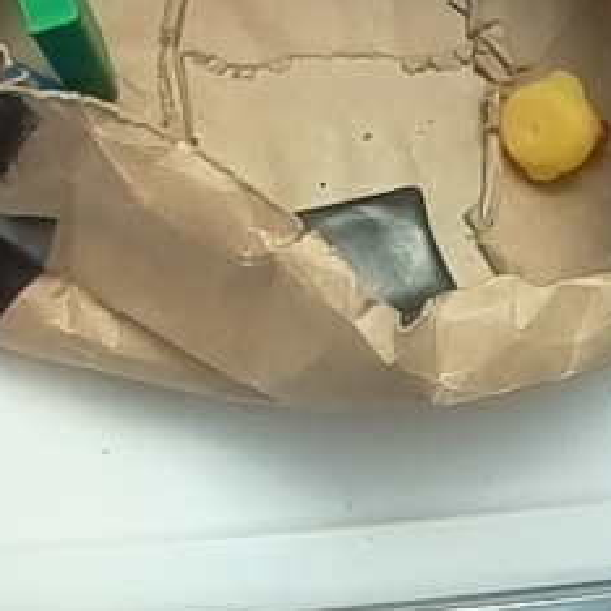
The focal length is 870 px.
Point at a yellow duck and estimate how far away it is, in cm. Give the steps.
Position in the image: (549, 124)
Edge pixels: (506, 152), (590, 103)
Size in pixels = √((590 - 506)² + (152 - 103)²) = 97 px
Real size ≈ 3.0 cm
Distance from the camera = focal length · real size / size in pixels = 870 · 3.0 / 97 = 26.9 cm
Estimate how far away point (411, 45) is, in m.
0.305
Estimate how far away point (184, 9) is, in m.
0.308
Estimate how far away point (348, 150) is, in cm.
30.4
